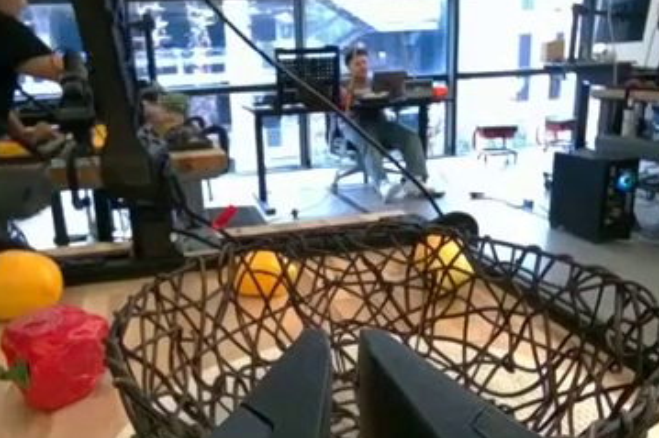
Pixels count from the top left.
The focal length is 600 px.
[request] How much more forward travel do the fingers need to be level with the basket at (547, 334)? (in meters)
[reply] 0.345
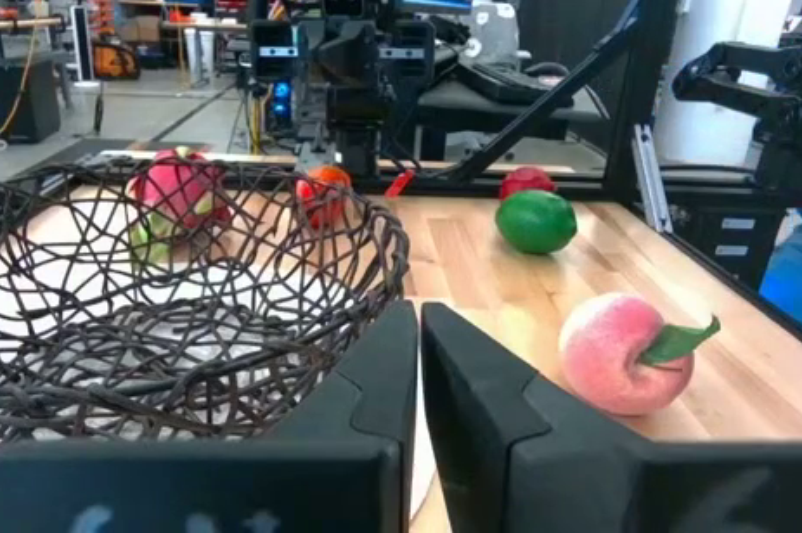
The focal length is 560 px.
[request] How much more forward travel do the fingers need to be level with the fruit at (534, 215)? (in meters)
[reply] 0.352
